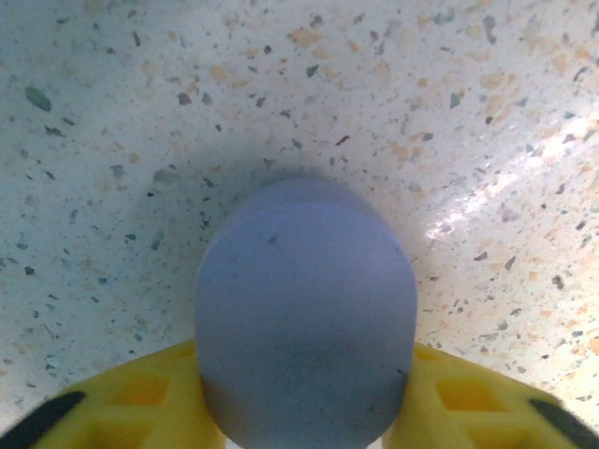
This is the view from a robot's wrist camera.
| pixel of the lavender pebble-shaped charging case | (x=304, y=319) |
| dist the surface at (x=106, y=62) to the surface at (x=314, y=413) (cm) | 8 |
